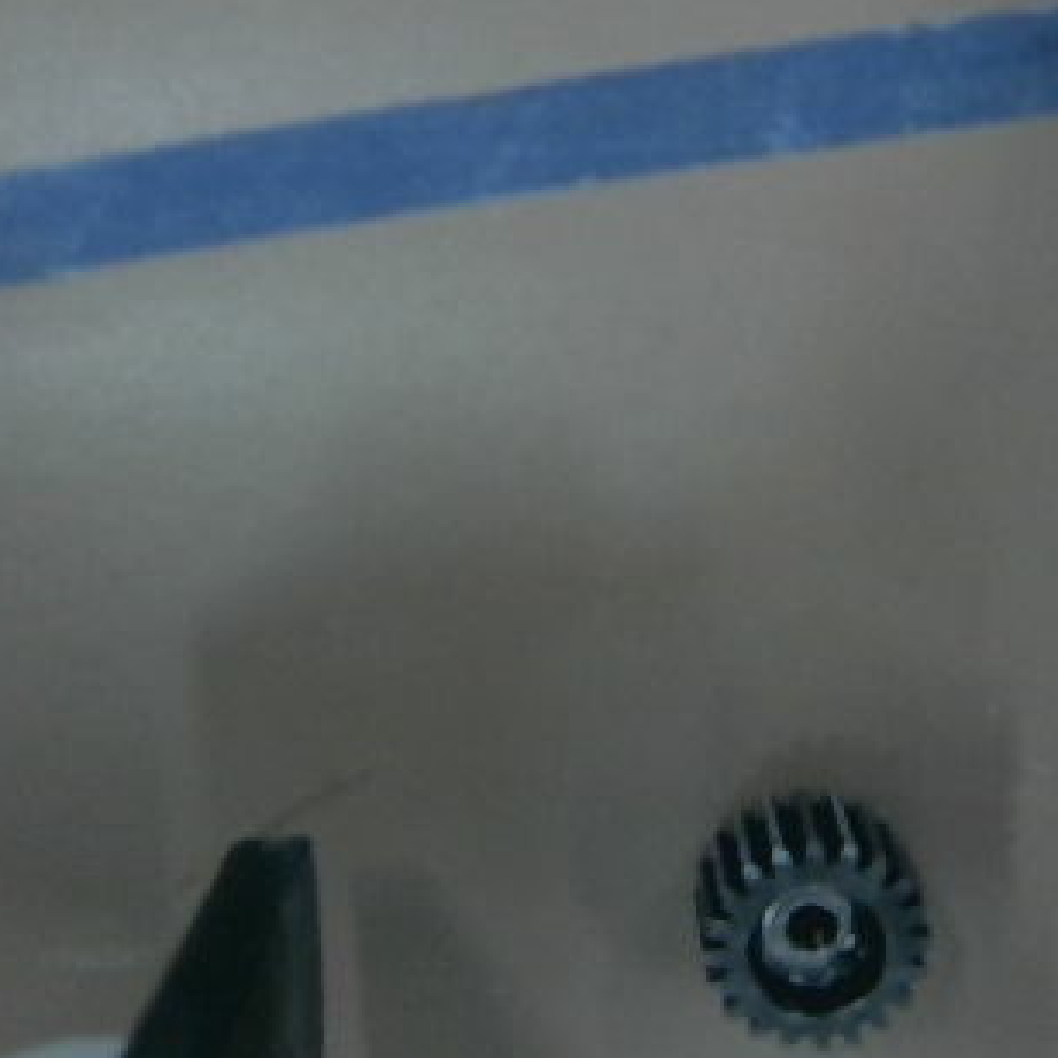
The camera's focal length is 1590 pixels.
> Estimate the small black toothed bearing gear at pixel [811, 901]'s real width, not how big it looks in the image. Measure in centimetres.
About 2.2cm
